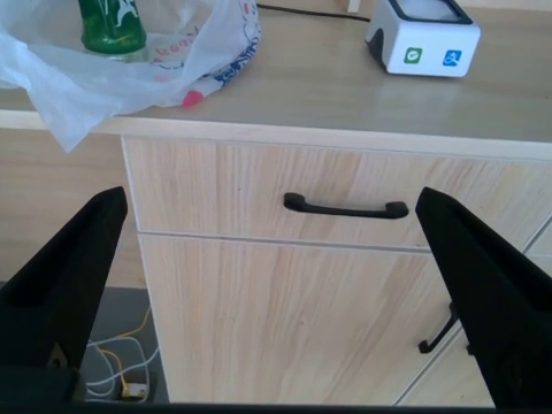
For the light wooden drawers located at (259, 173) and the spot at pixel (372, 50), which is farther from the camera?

The spot at pixel (372, 50)

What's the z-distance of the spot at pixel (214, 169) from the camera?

364 millimeters

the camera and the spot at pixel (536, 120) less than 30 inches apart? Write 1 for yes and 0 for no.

1

